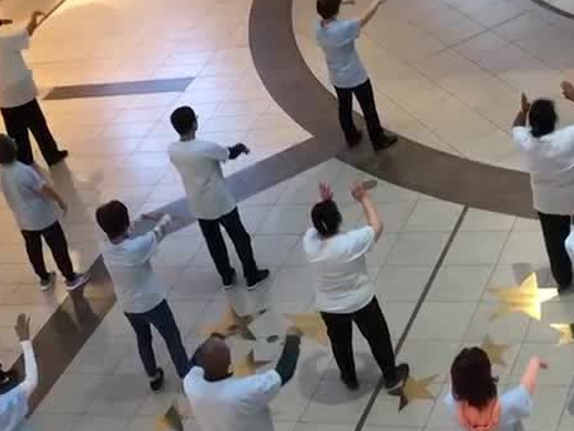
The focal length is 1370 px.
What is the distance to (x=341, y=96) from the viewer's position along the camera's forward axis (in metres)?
9.74

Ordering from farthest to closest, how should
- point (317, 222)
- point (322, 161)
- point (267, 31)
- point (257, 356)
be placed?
point (267, 31)
point (322, 161)
point (257, 356)
point (317, 222)

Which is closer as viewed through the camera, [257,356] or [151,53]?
[257,356]

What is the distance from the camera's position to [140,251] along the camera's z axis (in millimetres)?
7552

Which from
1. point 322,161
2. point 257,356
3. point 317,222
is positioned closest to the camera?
point 317,222

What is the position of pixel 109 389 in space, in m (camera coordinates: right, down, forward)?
(-1.09, 1.06, 8.55)

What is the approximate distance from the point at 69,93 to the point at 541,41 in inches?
172

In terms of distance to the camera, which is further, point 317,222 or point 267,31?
point 267,31

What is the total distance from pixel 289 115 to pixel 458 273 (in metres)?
2.88

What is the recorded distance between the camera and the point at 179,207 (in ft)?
33.5

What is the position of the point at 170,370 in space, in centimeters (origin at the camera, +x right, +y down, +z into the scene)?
(-71, 94, 848)

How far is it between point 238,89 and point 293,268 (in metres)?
2.85

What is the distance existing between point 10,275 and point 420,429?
151 inches

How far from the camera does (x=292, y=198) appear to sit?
32.1 ft

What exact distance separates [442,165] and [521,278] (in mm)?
1543

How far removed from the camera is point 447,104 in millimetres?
10245

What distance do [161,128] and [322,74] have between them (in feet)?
4.62

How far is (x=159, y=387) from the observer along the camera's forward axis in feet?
27.4

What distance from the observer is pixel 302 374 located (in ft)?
26.4

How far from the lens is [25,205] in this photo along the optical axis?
894 cm

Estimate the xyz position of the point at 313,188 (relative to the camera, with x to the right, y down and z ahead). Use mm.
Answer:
(190, -195, 9769)

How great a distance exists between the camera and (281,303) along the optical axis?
8.77 meters

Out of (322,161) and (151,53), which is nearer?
(322,161)
